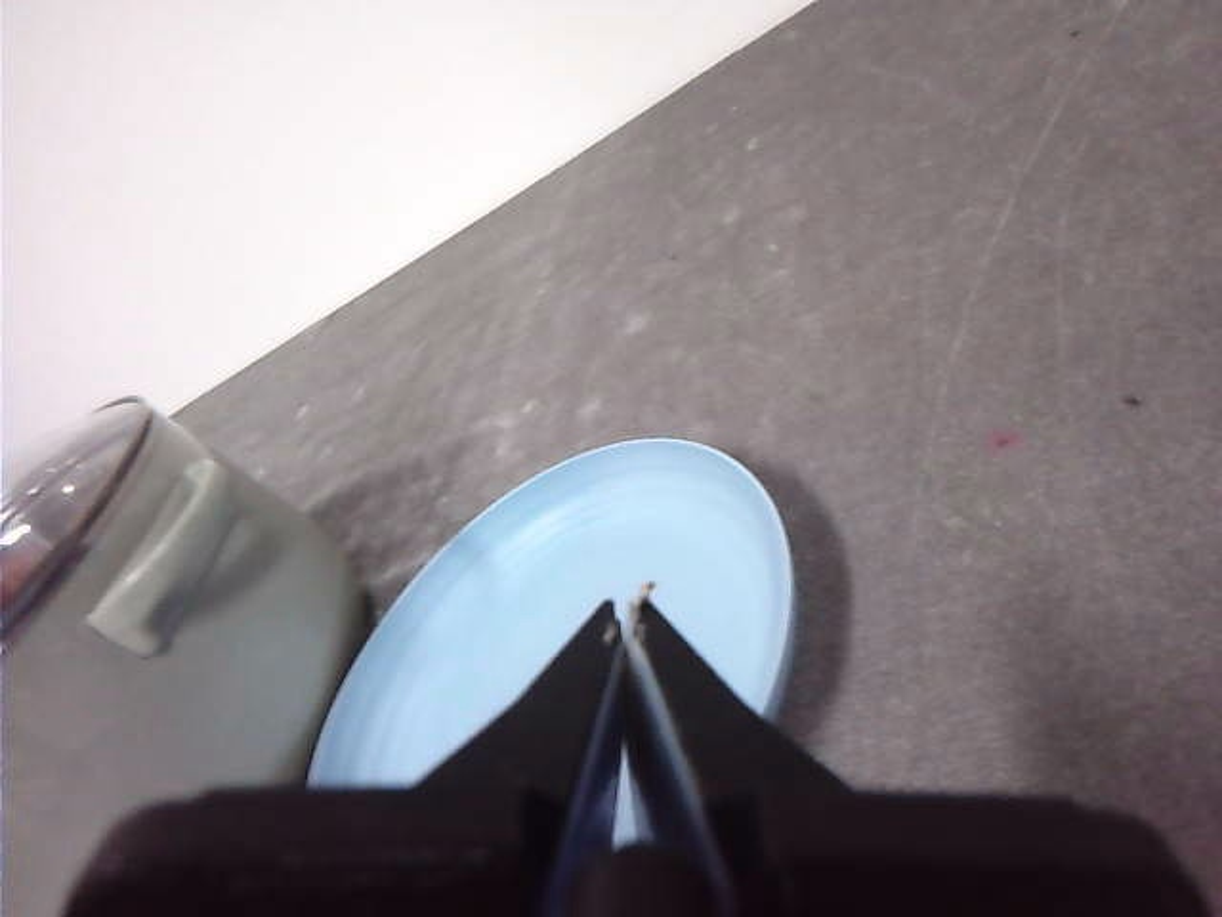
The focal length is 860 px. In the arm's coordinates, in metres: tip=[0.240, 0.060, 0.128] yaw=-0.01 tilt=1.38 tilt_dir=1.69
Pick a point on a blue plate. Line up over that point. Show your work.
Blue plate: pixel (663, 511)
Spot straight below the gripper: below the image
Offset right in the image ≈ -0.046 m
Offset up in the image ≈ 0.171 m
Image right, in the arm's axes = (cos(yaw), sin(yaw)) = (cos(-0.01), sin(-0.01)) = (1.000, -0.010)
Image up, in the arm's axes = (-sin(yaw), cos(yaw)) = (0.010, 1.000)
Move = offset right × image right + offset up × image up = -0.046 × (1.000, -0.010) + 0.171 × (0.010, 1.000) = (-0.044, 0.171) m
Target = tip + move = (0.240, 0.060) + (-0.044, 0.171) = (0.196, 0.231) m
Distance to move = √((-0.044)² + 0.171²) = 0.177 m
Lined up before the move (within 0.02 m)? 0.177 ≥ 0.02, so no
